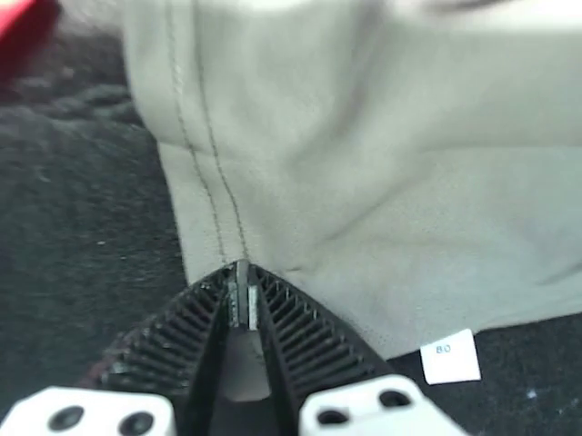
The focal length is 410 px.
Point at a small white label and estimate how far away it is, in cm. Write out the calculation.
Location: (446, 354)
Opposite edges: (422, 364), (477, 353)
Apparent size = √((477 - 422)² + (364 - 353)²) = 56 px
Actual size ≈ 2.1 cm
Distance from the camera = focal length · actual size / apparent size = 410 · 2.1 / 56 = 15.4 cm
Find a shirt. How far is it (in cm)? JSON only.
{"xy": [364, 182], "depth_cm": 14.2}
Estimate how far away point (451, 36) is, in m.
0.132
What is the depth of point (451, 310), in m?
0.153
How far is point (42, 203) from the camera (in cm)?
14.4
